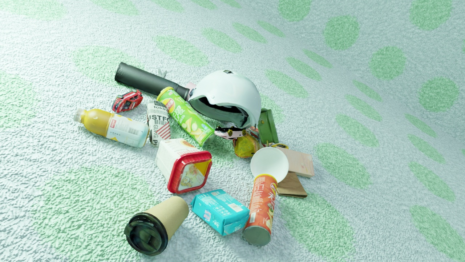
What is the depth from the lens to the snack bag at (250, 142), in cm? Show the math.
Edge pixels: (234, 152), (260, 131)
Actual span across the line of sight ≈ 11.8 cm
Span in pixels = sqrt((260 - 234)^2 + (152 - 131)^2) = 33 px
Focal length ≈ 330 px
Distance = focal length * actual span / span in pixels = 330 * 11.8 / 33 = 118.0 cm
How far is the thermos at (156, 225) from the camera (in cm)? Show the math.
Edge pixels: (177, 196), (139, 252)
Actual span across the line of sight ≈ 14.4 cm
Span in pixels = sqrt((177 - 139)^2 + (252 - 196)^2) = 68 px
Distance = focal length * actual span / span in pixels = 330 * 14.4 / 68 = 69.9 cm
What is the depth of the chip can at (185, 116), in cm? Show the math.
Edge pixels: (160, 91), (211, 141)
Actual span across the line of sight ≈ 22.7 cm
Span in pixels = sqrt((211 - 160)^2 + (141 - 91)^2) = 71 px
Distance = focal length * actual span / span in pixels = 330 * 22.7 / 71 = 105.5 cm
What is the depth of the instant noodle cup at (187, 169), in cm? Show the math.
Edge pixels: (156, 164), (211, 164)
Actual span across the line of sight ≈ 14.4 cm
Span in pixels = 211 - 156 = 55 px
Distance = focal length * actual span / span in pixels = 330 * 14.4 / 55 = 86.4 cm
